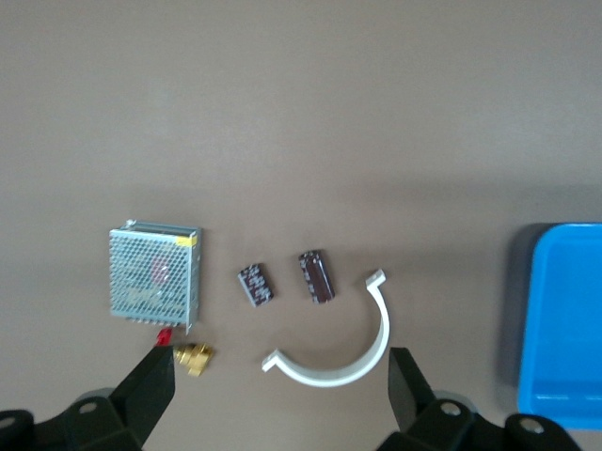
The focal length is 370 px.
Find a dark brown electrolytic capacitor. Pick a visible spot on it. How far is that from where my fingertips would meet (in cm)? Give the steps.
Where the fingertips would meet: pixel (281, 367), depth ≈ 16.4 cm
Dark brown electrolytic capacitor: pixel (312, 265), depth ≈ 44.5 cm
Forward = object depth - fingertip depth = 44.5 - 16.4 = 28.1 cm
Right of the fingertips ≈ 2.1 cm
Down from the fingertips ≈ -1.8 cm
Straight-line distance = √(forward² + right² + down²) = √(28.1² + 2.1² + (-1.8)²) = 28.2 cm
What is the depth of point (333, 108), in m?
0.430
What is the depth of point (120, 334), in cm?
49.6
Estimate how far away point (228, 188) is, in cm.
45.4
